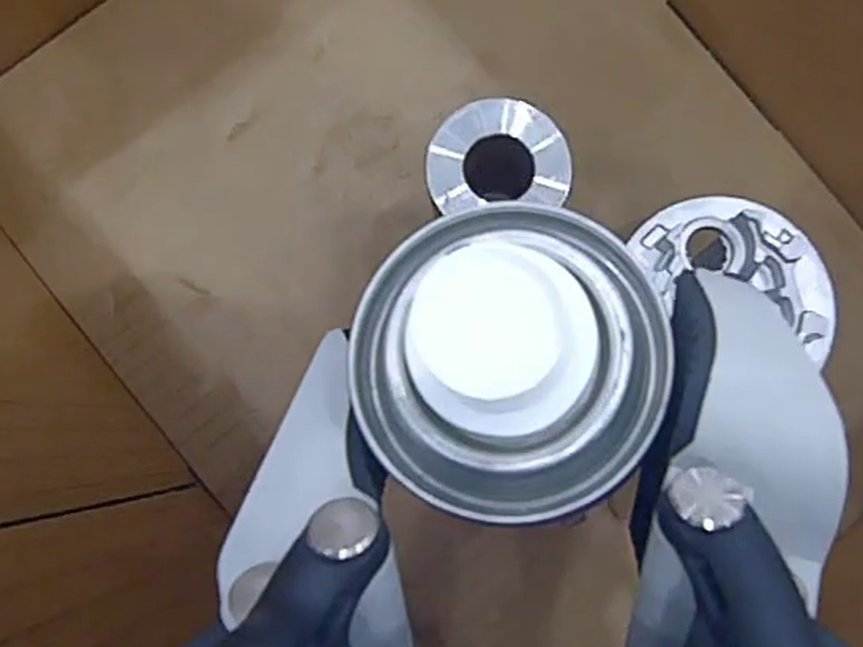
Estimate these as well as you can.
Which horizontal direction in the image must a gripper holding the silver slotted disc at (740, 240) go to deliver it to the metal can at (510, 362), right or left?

left

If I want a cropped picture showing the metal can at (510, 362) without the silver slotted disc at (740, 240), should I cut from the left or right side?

right

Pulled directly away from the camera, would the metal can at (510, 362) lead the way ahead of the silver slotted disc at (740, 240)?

no

